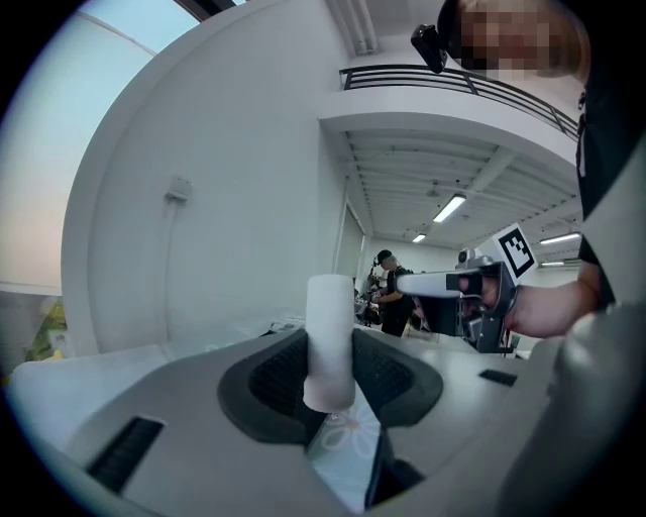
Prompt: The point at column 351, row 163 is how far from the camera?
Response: 78.9 in

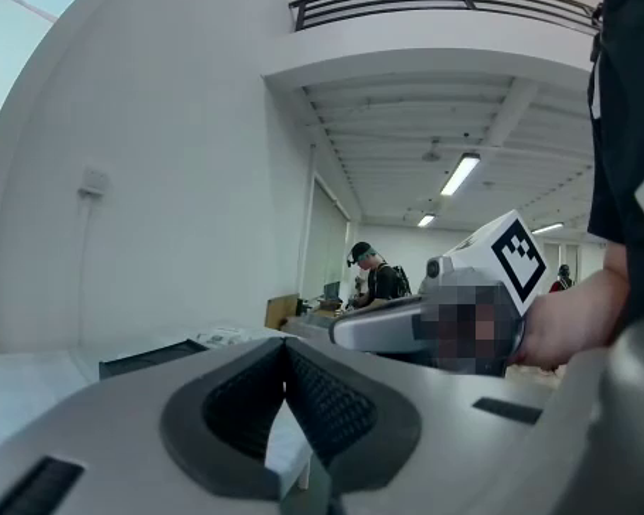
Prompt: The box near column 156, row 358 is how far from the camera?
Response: 14.8 in

